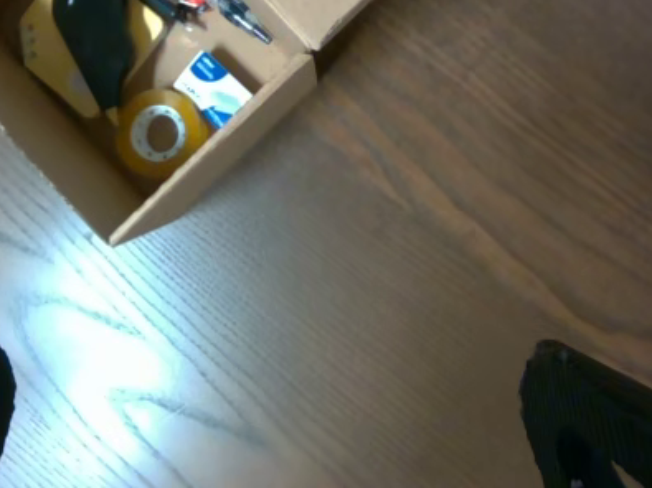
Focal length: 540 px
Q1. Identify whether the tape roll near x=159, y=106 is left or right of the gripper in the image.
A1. Left!

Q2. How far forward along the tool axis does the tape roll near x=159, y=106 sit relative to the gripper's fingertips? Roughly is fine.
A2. About 25 centimetres.

